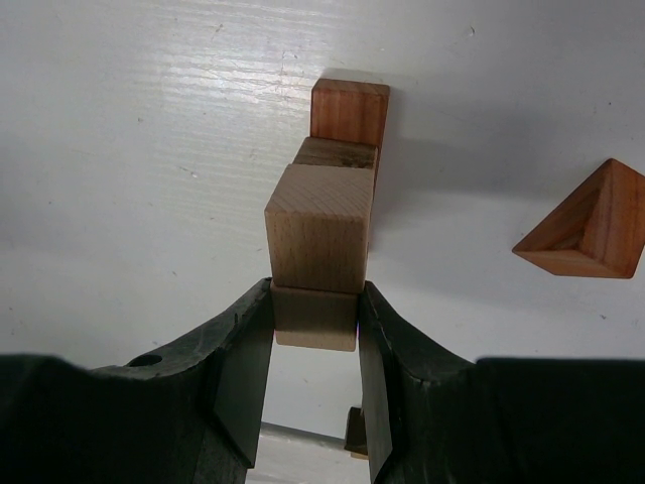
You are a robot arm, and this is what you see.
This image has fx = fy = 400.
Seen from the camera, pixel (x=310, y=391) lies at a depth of 30.2 centimeters.
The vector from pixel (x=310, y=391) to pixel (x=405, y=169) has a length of 19.8 centimeters.
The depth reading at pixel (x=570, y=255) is 16.6 centimeters.
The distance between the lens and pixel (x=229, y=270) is 23.6 centimeters.
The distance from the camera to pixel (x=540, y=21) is 13.7 centimeters.
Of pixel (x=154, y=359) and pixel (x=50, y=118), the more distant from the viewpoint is pixel (x=50, y=118).
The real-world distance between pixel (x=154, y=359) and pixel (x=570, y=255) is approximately 16.3 centimeters.
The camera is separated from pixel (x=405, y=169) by 18.0 centimeters.
